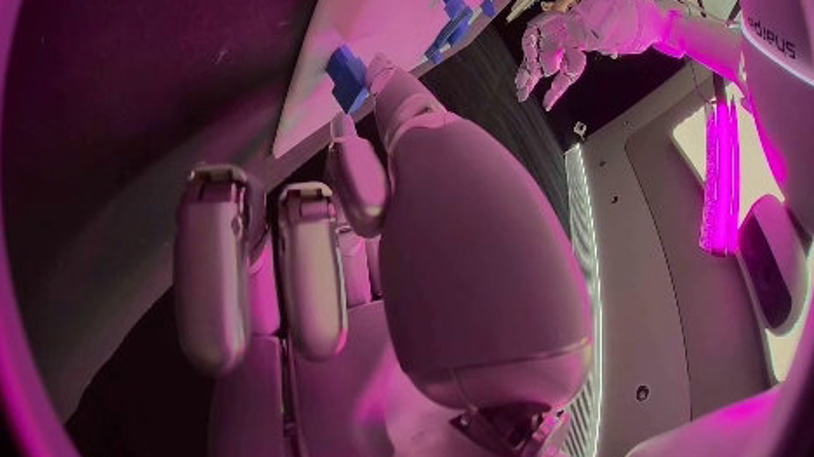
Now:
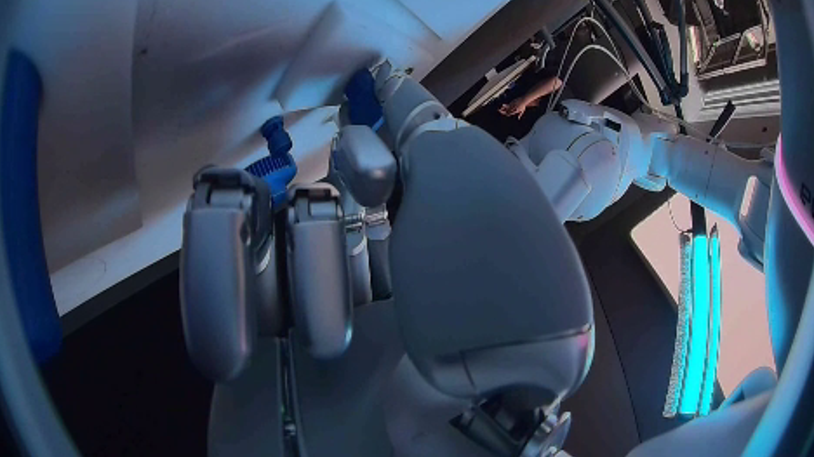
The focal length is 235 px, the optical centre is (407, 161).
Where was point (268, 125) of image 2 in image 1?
out of view
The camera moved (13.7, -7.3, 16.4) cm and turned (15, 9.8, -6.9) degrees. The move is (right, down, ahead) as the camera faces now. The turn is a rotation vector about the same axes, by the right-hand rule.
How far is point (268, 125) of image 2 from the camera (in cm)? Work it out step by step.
Match in image 1: out of view, so can't triangulate
Estimated depth ~ 11.5 cm
